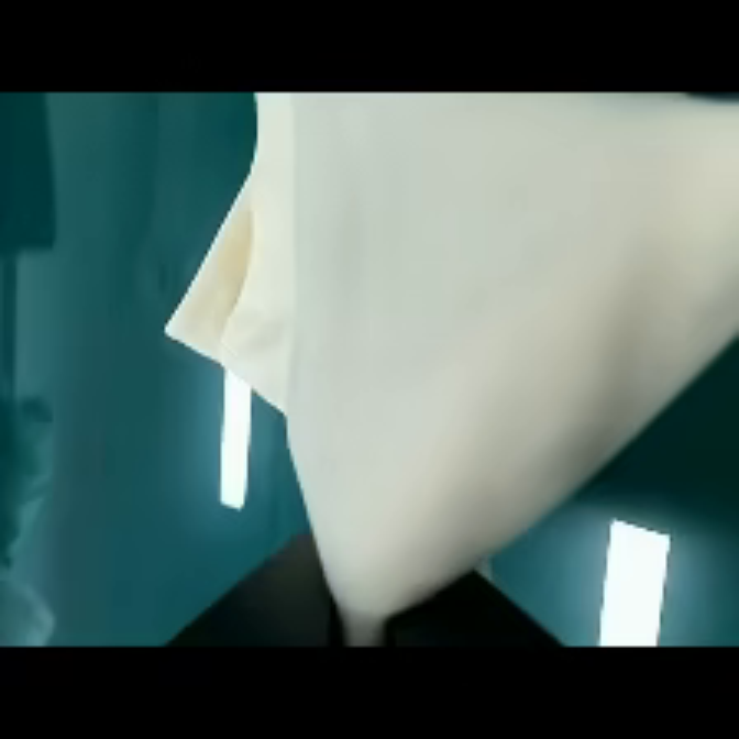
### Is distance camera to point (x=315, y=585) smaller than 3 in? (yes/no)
No

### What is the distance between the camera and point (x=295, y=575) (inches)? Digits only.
5.0

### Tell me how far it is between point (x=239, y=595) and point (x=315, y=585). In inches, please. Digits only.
0.5

